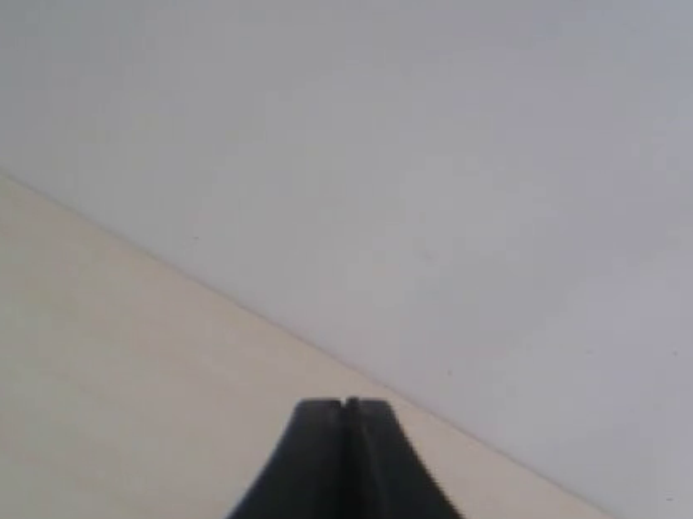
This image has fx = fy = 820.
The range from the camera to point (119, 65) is sixty-two centimetres.
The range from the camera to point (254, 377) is sixty-one centimetres.
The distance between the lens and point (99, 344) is fifty-four centimetres.
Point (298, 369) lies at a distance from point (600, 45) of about thirty-four centimetres.
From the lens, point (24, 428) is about forty-three centimetres away.
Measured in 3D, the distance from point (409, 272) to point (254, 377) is sixteen centimetres.
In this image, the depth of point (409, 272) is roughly sixty-nine centimetres.
